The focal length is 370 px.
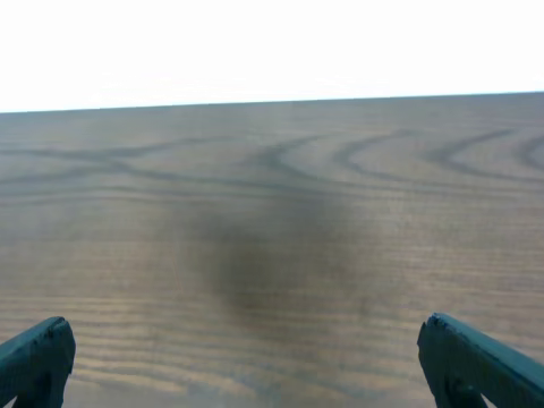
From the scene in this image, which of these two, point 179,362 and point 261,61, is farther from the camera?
point 261,61

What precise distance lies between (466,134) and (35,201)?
1.713ft

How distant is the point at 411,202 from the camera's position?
40.6cm

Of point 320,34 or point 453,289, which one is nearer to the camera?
point 453,289

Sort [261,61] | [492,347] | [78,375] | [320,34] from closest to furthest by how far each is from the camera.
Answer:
[492,347]
[78,375]
[320,34]
[261,61]

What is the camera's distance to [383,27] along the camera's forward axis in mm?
412

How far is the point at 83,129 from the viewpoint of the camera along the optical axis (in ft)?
1.576

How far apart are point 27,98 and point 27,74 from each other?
4.6cm

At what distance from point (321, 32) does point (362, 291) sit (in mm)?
282

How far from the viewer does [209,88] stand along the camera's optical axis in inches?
18.83

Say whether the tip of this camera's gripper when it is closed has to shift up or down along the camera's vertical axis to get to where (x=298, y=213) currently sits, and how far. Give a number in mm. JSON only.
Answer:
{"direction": "up", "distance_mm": 24}

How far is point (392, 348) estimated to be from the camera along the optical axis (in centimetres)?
32.6

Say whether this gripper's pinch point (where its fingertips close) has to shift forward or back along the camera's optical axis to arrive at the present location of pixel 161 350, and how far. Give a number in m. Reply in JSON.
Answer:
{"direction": "forward", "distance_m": 0.231}

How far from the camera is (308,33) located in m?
0.414

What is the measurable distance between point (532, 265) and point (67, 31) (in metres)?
0.550

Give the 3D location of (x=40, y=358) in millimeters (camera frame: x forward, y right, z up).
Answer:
(77, -51, -34)

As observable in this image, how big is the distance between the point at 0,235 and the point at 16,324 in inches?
4.52

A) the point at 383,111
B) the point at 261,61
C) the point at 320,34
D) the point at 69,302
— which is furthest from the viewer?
the point at 383,111

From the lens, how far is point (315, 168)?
0.434m

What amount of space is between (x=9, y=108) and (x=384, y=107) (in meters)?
0.527

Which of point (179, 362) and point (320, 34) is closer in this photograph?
point (179, 362)

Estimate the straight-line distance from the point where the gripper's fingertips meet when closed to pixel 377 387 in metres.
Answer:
0.263

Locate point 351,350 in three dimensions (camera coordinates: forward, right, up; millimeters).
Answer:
(325, 69, -128)

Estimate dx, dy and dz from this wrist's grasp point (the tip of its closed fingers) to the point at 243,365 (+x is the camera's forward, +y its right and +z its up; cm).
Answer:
(22.4, -1.8, -10.7)

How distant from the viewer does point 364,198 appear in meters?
0.410

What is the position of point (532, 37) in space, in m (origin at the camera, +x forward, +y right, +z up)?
(0.428, 0.289, 0.186)

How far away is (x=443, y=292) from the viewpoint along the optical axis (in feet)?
1.153
